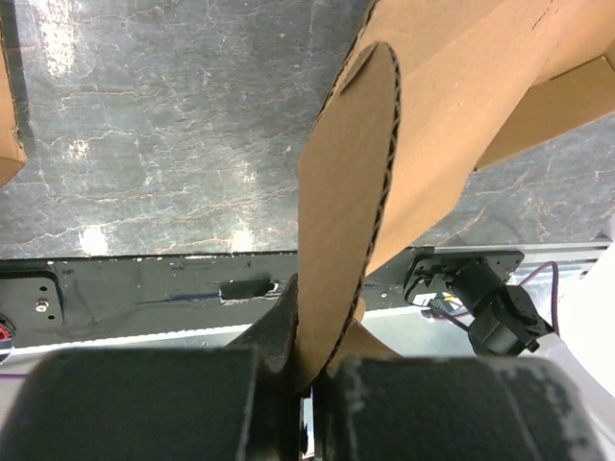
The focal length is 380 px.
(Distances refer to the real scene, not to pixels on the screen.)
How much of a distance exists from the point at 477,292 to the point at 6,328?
0.54 m

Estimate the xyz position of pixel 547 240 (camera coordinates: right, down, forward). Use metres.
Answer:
(0.368, 0.014, 0.589)

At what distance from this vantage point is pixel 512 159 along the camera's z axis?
45.1 centimetres

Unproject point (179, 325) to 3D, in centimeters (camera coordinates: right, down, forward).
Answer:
(-15.9, 11.1, 44.5)

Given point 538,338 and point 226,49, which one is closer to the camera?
point 226,49

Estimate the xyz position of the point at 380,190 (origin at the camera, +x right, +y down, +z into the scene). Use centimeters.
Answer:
(1.1, -0.7, 6.3)

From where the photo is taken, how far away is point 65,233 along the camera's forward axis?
33.4 cm

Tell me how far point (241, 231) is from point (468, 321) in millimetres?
439

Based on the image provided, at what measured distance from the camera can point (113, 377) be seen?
0.03m

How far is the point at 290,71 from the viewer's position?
0.31m

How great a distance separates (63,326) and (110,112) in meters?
0.24

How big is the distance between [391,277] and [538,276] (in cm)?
31.3

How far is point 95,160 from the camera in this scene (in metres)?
0.30

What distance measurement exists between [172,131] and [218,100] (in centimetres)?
4.6

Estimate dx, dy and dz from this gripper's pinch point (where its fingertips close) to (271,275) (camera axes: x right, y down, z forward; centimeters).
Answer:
(-4.7, 3.2, 29.4)

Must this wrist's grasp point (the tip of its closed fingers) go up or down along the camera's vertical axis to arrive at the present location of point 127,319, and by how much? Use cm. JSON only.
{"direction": "down", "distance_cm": 7.8}

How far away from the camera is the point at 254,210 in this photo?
38.1 centimetres

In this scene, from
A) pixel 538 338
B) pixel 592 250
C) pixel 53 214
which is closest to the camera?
pixel 53 214

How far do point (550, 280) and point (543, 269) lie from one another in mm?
63

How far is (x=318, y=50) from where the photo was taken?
0.995 feet

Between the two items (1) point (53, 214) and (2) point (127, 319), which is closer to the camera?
(1) point (53, 214)

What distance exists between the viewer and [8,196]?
0.982 ft

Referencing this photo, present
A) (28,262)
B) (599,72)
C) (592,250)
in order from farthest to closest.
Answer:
(592,250) > (599,72) > (28,262)

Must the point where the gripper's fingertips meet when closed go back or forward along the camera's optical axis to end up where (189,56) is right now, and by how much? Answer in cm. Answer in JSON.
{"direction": "forward", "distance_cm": 12.8}

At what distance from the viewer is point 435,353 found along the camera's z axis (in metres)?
0.03

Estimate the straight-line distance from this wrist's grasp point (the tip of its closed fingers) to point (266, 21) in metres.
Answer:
0.22

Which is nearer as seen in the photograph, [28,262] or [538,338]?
[28,262]
